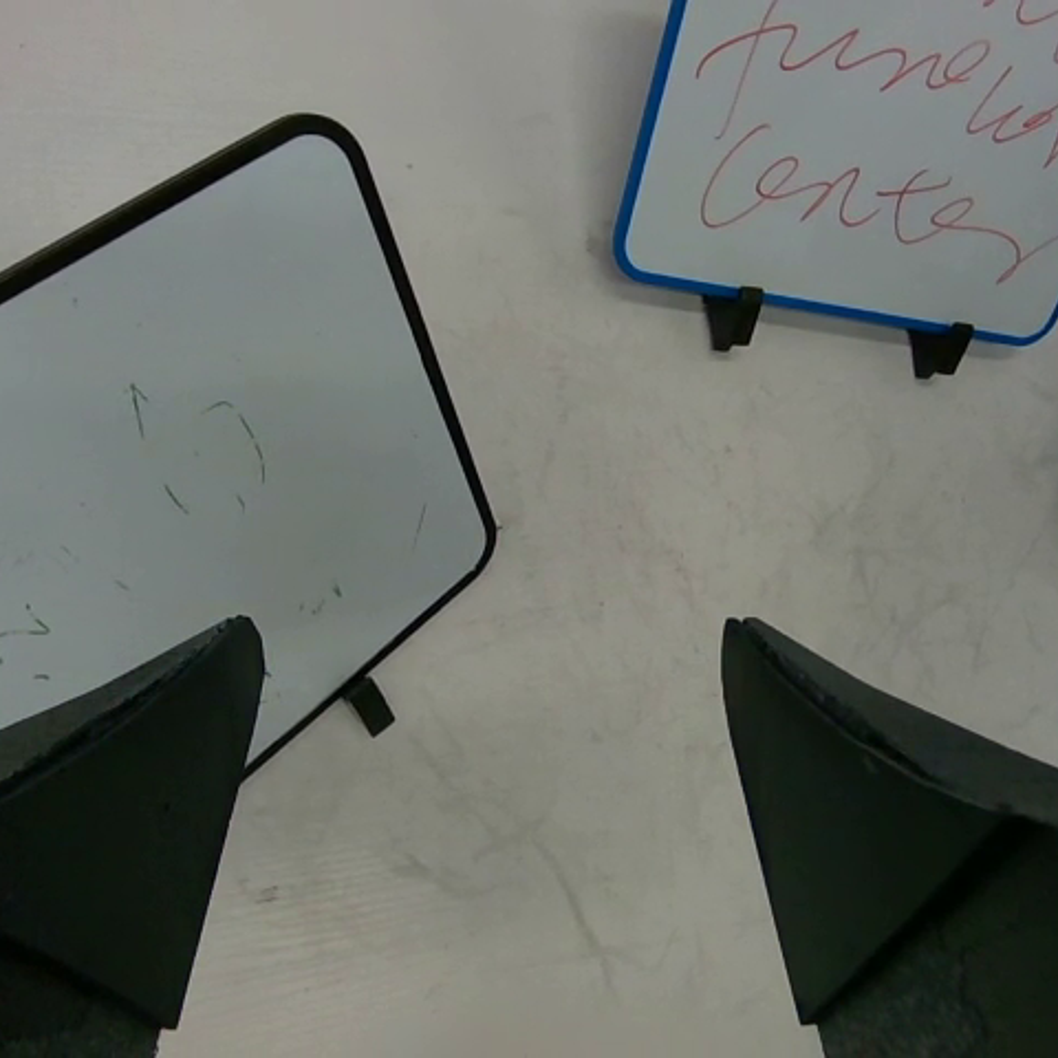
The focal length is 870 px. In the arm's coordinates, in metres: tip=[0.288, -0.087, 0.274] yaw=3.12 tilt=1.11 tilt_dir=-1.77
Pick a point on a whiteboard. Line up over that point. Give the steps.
Whiteboard: pixel (907, 164)
Where the gripper would land: (329, 674)
Gap right in the picture ~ 0.278 m
Gap up in the picture ~ 0.270 m
Picture right, in the arm's axes = (cos(yaw), sin(yaw)) = (cos(3.12), sin(3.12)) = (-1.000, 0.022)
Picture up, in the arm's axes = (-sin(yaw), cos(yaw)) = (-0.022, -1.000)
Move = gap right * picture right + gap up * picture up = 0.278 * (-1.000, 0.022) + 0.270 * (-0.022, -1.000) = (-0.284, -0.264) m
Target = tip + move = (0.288, -0.087) + (-0.284, -0.264) = (0.004, -0.351) m
Distance to move = sqrt((-0.284)**2 + (-0.264)**2) = 0.388 m
Already lined up (within 0.02 m)? 0.388 >= 0.02, so no
